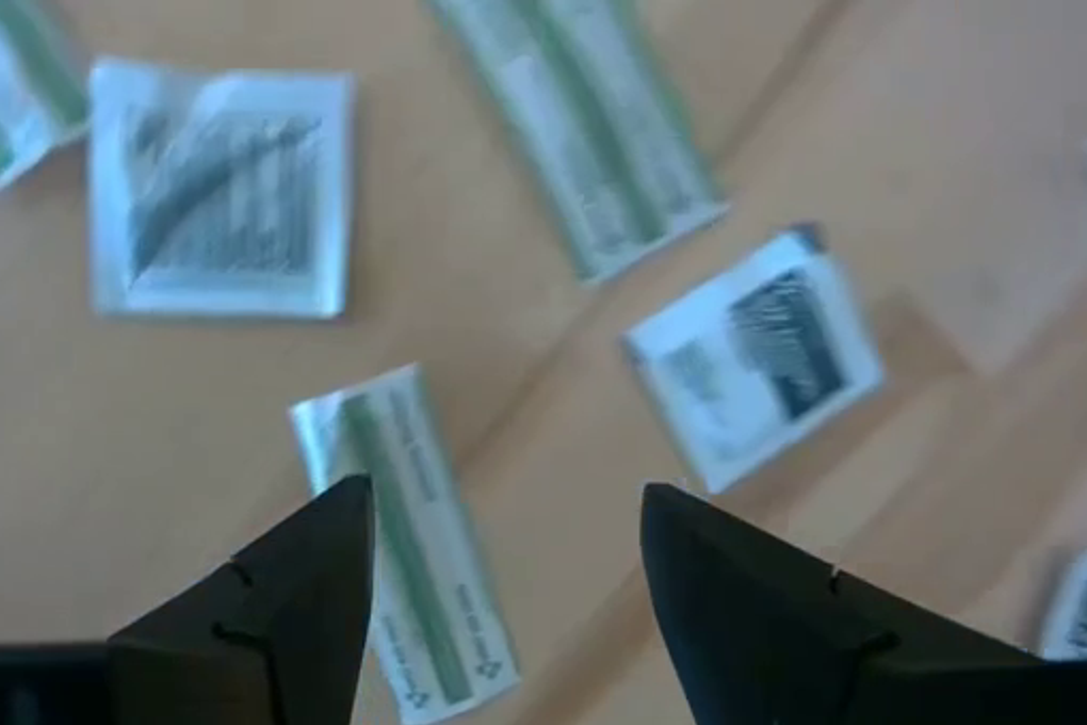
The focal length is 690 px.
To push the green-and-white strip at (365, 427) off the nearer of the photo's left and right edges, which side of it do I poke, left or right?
right
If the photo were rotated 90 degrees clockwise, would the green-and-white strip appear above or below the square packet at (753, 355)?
above
